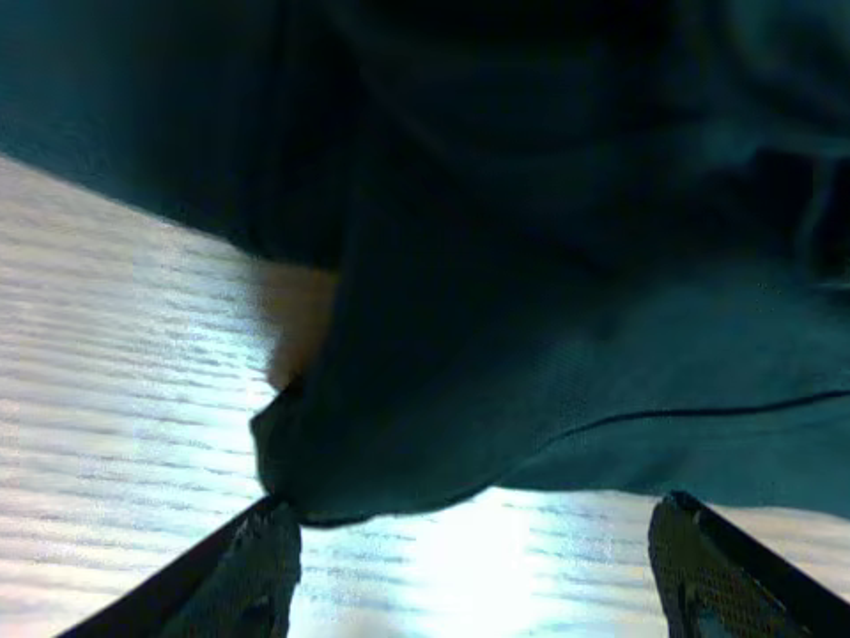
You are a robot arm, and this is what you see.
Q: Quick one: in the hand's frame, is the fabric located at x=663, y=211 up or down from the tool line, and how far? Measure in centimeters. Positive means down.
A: -3.7
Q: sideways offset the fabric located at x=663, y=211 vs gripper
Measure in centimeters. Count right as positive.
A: 4.3
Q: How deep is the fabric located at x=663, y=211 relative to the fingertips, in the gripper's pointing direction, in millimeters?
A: 56
